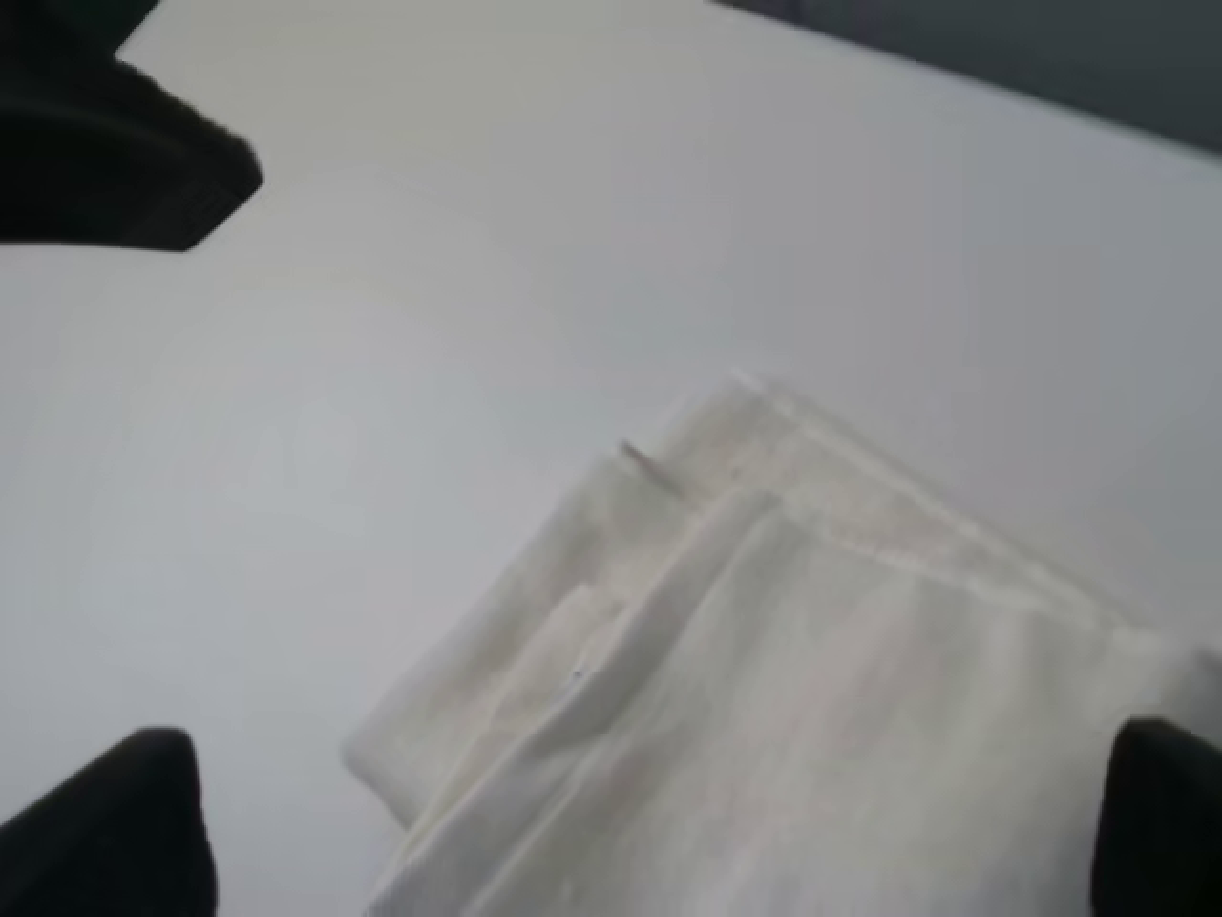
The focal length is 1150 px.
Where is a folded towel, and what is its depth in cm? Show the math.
Pixel: (821, 709)
Edge pixels: (436, 647), (1190, 647)
Size in pixels = 1190 − 436 = 754 px
Real size ≈ 22.8 cm
Distance from the camera = focal length × real size ÷ size in pixels = 1150 × 22.8 ÷ 754 = 34.8 cm
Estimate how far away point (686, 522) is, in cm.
37.7
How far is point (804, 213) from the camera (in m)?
0.427
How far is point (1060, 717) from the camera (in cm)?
30.8
